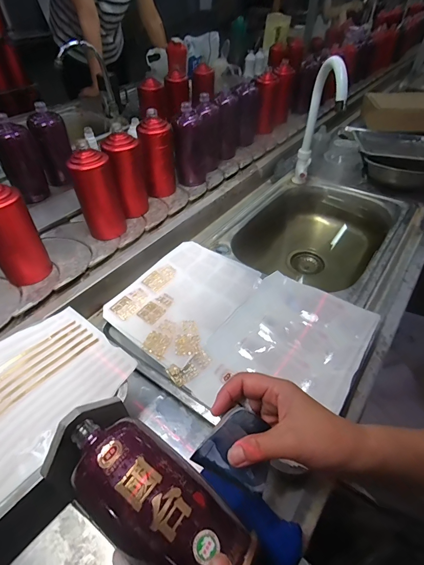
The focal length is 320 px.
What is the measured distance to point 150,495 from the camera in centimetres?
26.1

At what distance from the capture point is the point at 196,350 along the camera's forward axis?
19.86 inches

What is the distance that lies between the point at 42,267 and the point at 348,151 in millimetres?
818

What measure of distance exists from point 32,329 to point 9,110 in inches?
63.98

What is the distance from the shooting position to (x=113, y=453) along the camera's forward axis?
0.901 feet

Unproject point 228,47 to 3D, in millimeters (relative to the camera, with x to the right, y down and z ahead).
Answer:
(82, -1200, 1636)

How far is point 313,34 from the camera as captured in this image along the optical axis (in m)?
2.019

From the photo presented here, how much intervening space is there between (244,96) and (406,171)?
0.498 meters

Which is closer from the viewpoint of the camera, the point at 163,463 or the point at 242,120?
the point at 163,463

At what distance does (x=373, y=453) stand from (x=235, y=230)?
56.5 centimetres

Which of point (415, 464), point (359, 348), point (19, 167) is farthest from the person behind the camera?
point (19, 167)

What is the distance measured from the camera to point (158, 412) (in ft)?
1.445

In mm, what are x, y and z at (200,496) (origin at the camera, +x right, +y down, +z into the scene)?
(-10, 183, 274)

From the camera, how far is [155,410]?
0.443 m

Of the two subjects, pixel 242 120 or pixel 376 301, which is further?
pixel 242 120

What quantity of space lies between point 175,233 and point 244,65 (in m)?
1.488

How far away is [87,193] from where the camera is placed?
62.5 cm

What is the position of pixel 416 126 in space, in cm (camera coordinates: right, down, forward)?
(75.0, -57.5, 117.8)

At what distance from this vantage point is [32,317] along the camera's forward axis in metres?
0.531

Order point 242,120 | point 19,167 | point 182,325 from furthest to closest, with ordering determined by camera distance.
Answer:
point 242,120
point 19,167
point 182,325

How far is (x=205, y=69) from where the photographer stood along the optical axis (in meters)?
1.109

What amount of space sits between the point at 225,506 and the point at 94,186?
56.2cm

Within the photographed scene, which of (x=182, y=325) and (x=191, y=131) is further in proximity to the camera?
(x=191, y=131)
